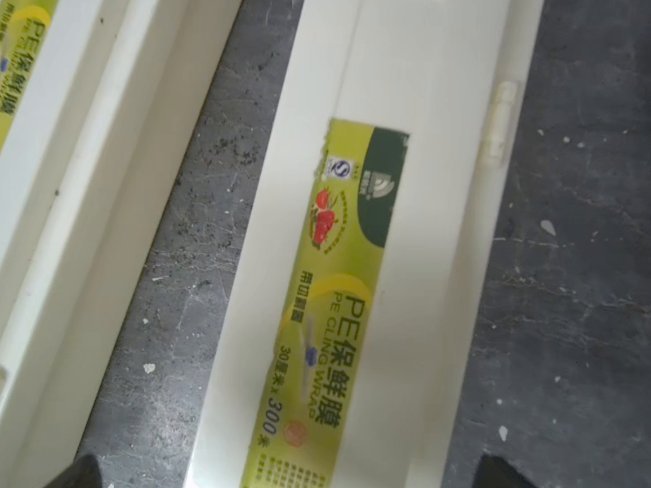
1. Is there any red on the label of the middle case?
Yes, the label has a picture with red on it.
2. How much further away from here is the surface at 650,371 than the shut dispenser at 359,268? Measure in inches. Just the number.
2.3
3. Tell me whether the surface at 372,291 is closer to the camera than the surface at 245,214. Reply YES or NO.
YES.
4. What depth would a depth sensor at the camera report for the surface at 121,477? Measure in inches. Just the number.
8.8
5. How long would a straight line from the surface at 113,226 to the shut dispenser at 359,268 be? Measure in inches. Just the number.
5.2
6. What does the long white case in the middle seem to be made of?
White plastic
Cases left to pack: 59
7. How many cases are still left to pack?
59 cases
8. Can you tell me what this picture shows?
Two long white cling wrap dispensers with green labels lie on a dark grey, scuffed surface scattered with small bits of debris.
